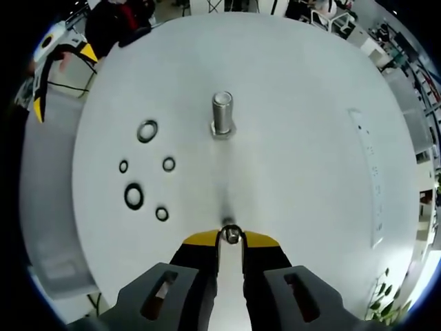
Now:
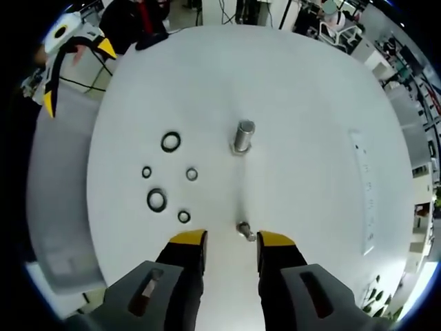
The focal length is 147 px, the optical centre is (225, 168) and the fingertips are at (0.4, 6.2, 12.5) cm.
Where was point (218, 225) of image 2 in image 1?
[200, 222]
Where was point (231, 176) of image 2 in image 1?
[213, 164]
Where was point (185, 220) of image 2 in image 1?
[163, 218]
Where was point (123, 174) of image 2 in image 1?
[102, 171]
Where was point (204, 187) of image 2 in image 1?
[184, 179]
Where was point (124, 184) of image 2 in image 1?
[103, 181]
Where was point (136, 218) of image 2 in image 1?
[117, 218]
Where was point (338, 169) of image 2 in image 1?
[339, 151]
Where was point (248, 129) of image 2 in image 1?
[224, 101]
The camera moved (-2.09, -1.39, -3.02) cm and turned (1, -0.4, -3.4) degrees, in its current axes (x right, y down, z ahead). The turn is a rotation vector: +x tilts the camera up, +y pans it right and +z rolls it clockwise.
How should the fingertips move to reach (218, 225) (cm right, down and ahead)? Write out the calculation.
In image 1: (200, 222)
Lens distortion: small
Corrected for the turn = (200, 222) rotated by (-1, 0.4, 3.4) degrees = (198, 223)
Disparity in x = 198 - 218 = -20 px
Pixels from centre = 198 - 225 = -27 px
Depth = (focal length * move right - pixels from centre * move ahead) / disparity = (147 * (-2.09) - (-27) * (-3.02)) / (-20) = (-307.23 - 81.54) / (-20) = -388.77 / (-20) = 19.4 cm
Right of the camera ~ -1.0 cm
Down from the camera ~ 7.9 cm
Offset = (right, down, depth) - fingertips = (-1.0, 7.9, 19.4) - (0.4, 6.2, 12.5) = (-1.4, 1.7, 6.9) cm
Would the fingertips close on that exact spot? no
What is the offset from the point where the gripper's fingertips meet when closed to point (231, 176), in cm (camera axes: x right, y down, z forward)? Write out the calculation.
In image 1: (213, 164)
Lens distortion: small
Corrected for the turn = (213, 164) rotated by (-1, 0.4, 3.4) degrees = (214, 166)
Disparity in x = 214 - 231 = -17 px
Pixels from centre = 214 - 225 = -11 px
Depth = (focal length * move right - pixels from centre * move ahead) / disparity = (147 * (-2.09) - (-11) * (-3.02)) / (-17) = (-307.23 - 33.22) / (-17) = -340.45 / (-17) = 20.0 cm
Right of the camera = (x - centre x) * depth / focal length = (231 - 225) * 20.0 / 147 = 0.8 cm
Down from the camera = (y - centre y) * depth / focal length = (176 - 168) * 20.0 / 147 = 1.1 cm
Offset = (right, down, depth) - fingertips = (0.8, 1.1, 20.0) - (0.4, 6.2, 12.5) = (0.4, -5.1, 7.5) cm
Would the fingertips close on that exact spot? no
